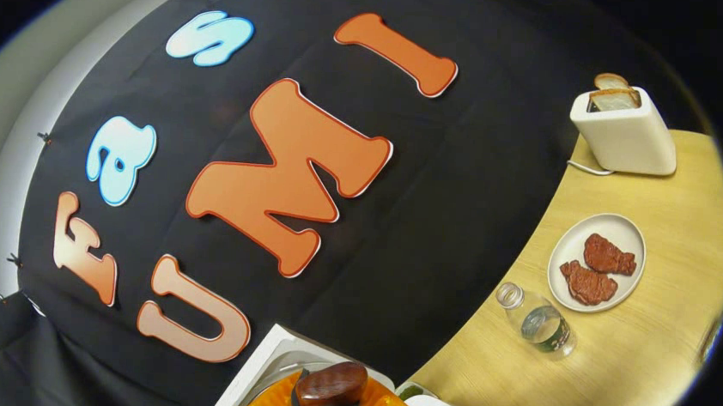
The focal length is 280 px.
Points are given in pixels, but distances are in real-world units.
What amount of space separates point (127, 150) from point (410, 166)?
648 mm

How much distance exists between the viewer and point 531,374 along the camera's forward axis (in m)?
0.303

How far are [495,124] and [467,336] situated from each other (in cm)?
55.1

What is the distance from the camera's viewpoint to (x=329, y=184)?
1.740 ft

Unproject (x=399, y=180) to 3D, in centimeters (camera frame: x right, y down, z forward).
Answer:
(7.7, -5.2, 55.2)

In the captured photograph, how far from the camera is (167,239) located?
0.486 meters

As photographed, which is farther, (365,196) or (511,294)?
(365,196)

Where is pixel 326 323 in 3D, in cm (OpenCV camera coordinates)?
(-7.2, 29.8, 54.7)

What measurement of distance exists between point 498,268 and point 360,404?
0.626m

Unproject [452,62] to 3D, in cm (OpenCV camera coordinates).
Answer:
(23.2, -39.5, 56.0)

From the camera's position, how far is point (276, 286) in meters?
0.525

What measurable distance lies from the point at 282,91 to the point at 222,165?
0.210 meters

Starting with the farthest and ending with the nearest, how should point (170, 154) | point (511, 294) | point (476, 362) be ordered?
point (170, 154)
point (476, 362)
point (511, 294)

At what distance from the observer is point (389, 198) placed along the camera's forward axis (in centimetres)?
55.1

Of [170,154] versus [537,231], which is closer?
[170,154]

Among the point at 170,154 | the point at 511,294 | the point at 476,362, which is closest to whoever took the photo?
the point at 511,294

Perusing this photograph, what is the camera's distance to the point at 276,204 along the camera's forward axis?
51.5 centimetres

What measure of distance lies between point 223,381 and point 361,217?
2.092ft

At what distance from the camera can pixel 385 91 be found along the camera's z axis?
0.539 metres

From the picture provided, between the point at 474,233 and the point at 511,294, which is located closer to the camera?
the point at 511,294

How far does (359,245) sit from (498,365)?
1.280 feet

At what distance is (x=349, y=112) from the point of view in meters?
0.530

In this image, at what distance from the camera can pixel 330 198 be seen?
1.735 feet
